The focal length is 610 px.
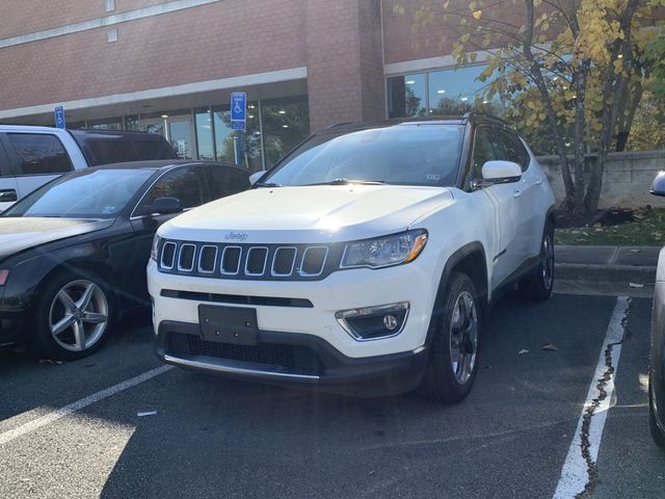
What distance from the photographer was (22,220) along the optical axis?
5.20 metres

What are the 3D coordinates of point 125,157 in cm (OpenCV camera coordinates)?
(-276, -123, 814)

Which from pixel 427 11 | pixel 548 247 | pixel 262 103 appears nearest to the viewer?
pixel 548 247

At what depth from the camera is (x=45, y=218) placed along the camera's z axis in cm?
522

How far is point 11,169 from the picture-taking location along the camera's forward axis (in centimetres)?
727

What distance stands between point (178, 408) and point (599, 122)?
8.34 meters

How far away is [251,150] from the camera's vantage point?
52.2ft

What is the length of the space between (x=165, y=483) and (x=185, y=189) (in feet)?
11.6

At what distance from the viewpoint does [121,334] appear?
17.8 feet

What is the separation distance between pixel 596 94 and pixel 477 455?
7651 millimetres

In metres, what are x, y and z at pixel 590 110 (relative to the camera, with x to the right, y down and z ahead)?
(3.99, -2.14, 9.44)

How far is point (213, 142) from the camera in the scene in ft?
54.0

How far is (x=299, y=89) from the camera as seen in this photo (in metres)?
14.4

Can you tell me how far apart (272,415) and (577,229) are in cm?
694

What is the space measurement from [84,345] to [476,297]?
3.01 metres

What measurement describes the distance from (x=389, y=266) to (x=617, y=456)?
1.45m

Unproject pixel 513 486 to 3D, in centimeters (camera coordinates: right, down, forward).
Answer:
(82, 107, 276)

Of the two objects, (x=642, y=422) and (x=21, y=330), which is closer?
(x=642, y=422)

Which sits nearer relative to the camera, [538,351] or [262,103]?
[538,351]

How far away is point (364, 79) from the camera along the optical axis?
12.3 m

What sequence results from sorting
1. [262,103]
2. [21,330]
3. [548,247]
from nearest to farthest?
[21,330] < [548,247] < [262,103]

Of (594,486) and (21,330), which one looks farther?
(21,330)

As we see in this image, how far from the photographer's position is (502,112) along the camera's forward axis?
11344mm
